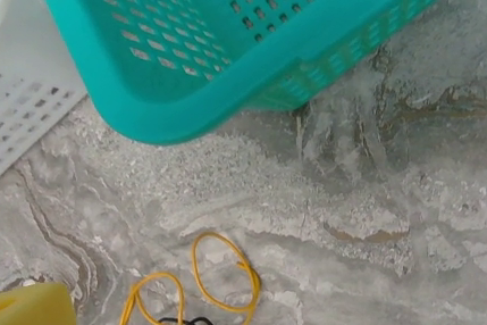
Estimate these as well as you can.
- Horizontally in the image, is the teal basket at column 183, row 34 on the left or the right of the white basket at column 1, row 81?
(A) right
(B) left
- A
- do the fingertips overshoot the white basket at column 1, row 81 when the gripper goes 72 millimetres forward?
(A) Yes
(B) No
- B
